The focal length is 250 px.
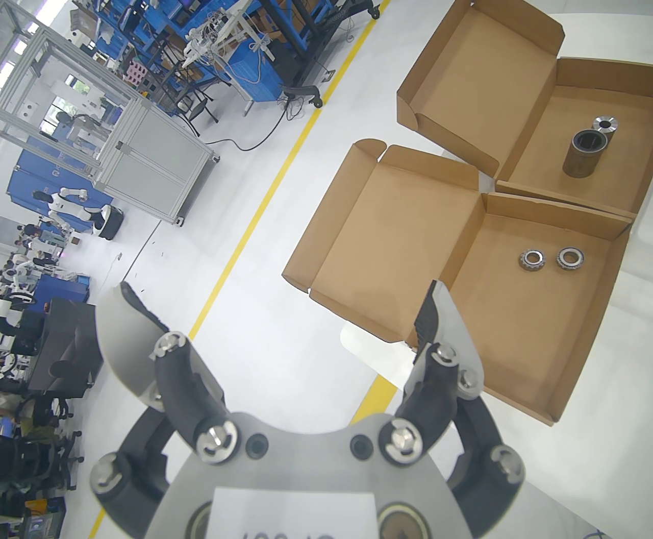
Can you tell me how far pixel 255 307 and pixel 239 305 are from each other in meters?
0.153

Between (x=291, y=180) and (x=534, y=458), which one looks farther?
(x=291, y=180)

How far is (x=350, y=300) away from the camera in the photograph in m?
0.451

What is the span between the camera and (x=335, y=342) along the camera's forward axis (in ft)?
3.777

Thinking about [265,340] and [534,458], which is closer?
[534,458]

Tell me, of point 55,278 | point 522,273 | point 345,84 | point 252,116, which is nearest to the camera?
point 522,273

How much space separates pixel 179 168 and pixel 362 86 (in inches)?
67.09

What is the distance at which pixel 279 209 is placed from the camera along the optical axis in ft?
5.470

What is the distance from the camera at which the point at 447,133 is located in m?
0.389

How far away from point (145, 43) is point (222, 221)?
2.403 meters

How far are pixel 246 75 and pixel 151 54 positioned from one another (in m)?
1.601

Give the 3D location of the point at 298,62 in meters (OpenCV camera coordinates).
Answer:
(-0.034, -1.680, 1.830)

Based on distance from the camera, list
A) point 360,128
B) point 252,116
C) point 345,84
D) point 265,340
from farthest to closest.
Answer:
point 252,116 → point 345,84 → point 360,128 → point 265,340

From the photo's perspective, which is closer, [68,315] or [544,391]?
[544,391]

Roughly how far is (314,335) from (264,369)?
354 mm

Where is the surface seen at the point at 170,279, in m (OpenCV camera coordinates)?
(-1.199, 0.025, 2.173)

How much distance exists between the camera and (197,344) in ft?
5.559

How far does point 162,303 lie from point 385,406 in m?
1.968

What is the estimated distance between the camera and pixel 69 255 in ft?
14.561

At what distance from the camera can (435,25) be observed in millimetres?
1395

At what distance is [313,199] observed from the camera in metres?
1.523

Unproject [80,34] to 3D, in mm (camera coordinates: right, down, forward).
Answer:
(-2615, -2852, 2438)

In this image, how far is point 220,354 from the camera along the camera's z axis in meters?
1.546
